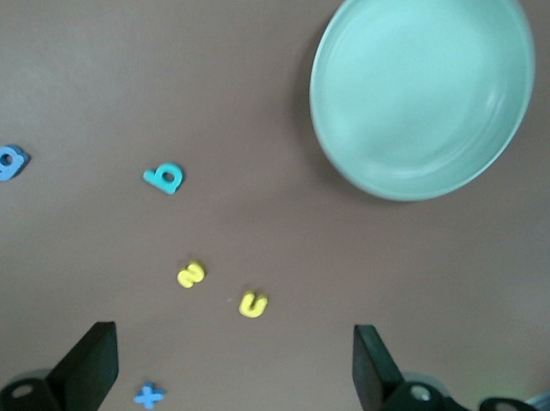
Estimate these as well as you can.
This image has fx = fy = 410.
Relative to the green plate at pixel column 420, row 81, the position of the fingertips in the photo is lower.
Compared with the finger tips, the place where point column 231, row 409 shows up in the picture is lower.
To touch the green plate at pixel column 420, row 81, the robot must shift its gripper 15.4cm right, 13.2cm up and 21.9cm forward.
